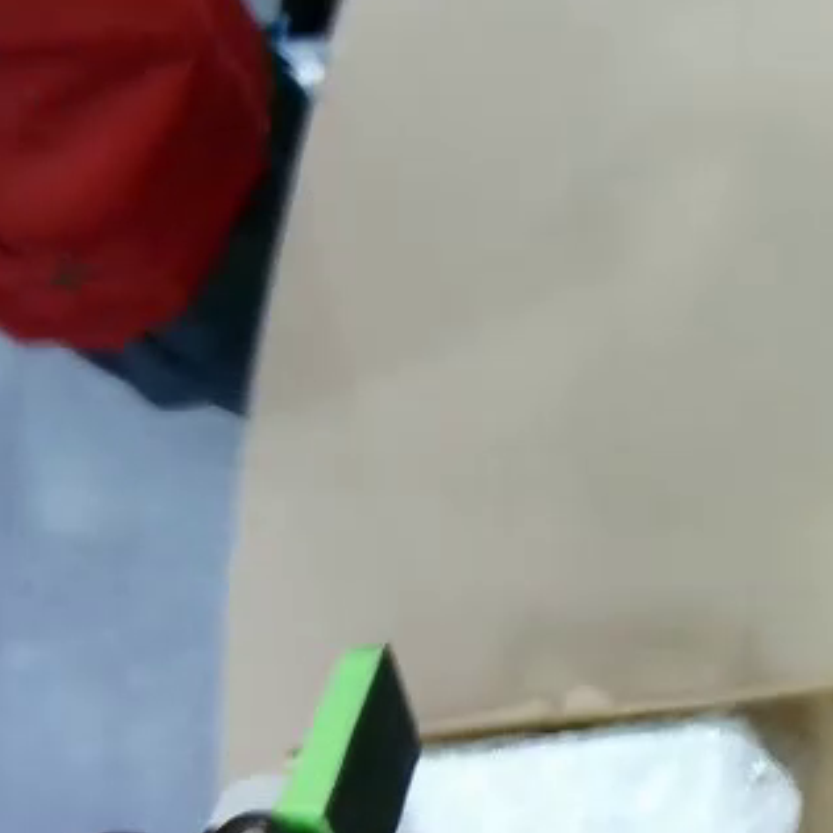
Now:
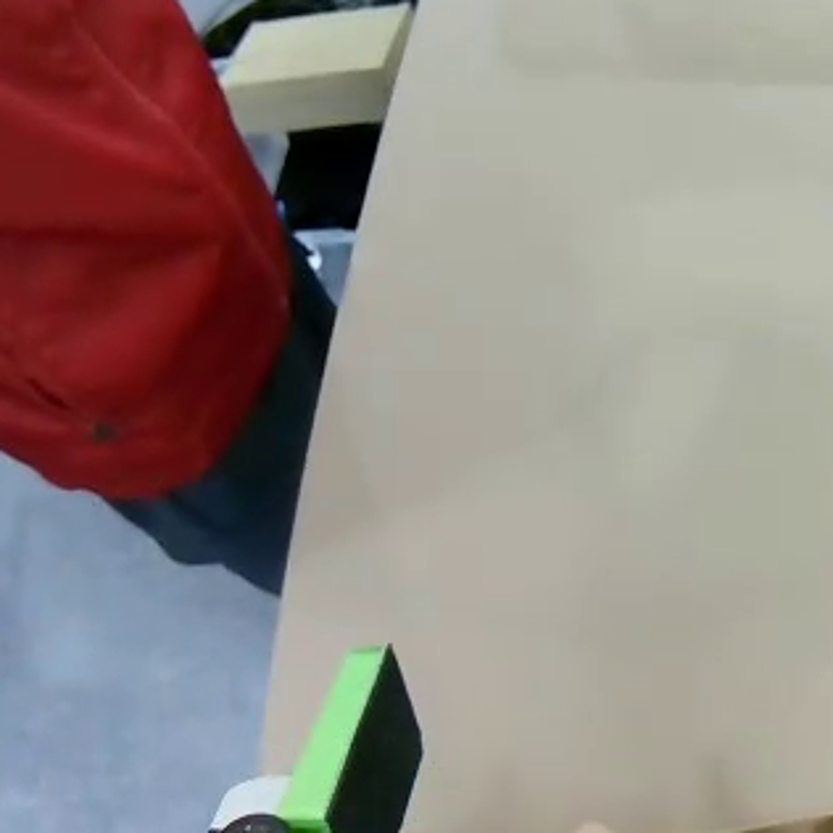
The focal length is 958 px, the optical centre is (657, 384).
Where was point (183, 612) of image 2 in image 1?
[184, 449]
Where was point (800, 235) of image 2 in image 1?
out of view
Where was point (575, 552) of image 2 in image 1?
[574, 367]
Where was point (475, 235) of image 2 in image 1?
[465, 17]
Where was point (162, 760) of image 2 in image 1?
[165, 603]
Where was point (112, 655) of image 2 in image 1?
[113, 496]
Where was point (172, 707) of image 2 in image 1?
[174, 548]
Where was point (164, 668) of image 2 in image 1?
[166, 507]
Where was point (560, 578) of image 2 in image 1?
[556, 397]
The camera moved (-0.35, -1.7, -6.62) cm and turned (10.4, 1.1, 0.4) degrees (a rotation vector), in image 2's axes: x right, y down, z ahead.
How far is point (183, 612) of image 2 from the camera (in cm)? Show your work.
Same point in image 1: (184, 449)
Lens distortion: too large to triangulate
Depth ≈ 146.0 cm
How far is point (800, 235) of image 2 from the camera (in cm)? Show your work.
Same point in image 1: out of view, so can't triangulate
Depth ≈ 58.2 cm
